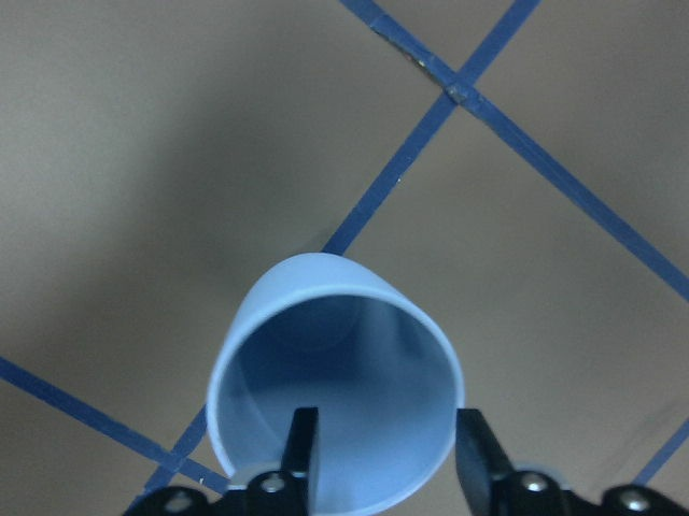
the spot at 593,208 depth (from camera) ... 30.4 centimetres
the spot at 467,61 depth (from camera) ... 27.8 centimetres
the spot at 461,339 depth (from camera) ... 31.1 centimetres
